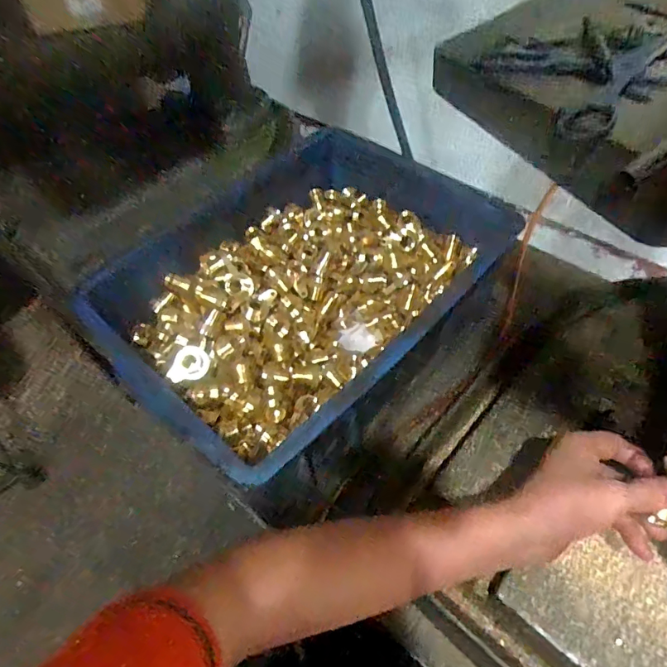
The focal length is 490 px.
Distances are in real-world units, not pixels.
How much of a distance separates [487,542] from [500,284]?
1.151ft

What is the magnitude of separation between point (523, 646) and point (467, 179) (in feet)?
4.163

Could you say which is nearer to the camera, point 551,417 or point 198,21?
point 551,417

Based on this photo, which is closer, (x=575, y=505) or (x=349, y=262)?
(x=575, y=505)

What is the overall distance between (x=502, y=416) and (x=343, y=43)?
4.521 ft

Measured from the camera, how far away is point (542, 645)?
38.4 centimetres

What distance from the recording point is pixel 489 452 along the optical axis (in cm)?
44.4

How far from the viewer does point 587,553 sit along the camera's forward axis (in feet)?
1.271

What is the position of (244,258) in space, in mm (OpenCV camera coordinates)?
(-108, -91, 589)

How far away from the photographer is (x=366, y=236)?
588 millimetres

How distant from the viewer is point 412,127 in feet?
4.512

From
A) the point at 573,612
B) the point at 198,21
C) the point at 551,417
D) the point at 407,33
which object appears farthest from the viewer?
the point at 407,33

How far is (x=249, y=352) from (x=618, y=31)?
45.4cm

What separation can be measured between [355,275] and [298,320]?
9.3cm

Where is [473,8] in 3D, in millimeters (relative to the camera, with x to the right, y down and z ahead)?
(372, -861, 1286)

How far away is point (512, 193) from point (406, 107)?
0.393 meters

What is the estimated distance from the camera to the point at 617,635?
1.168ft

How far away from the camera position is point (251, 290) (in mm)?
542

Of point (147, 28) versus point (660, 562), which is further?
point (147, 28)

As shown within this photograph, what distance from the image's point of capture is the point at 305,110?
62.23 inches

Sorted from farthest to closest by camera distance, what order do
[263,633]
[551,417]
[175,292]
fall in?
[175,292] → [551,417] → [263,633]

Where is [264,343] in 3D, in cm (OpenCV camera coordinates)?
(-7.8, 1.2, 54.6)

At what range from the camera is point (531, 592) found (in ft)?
1.230
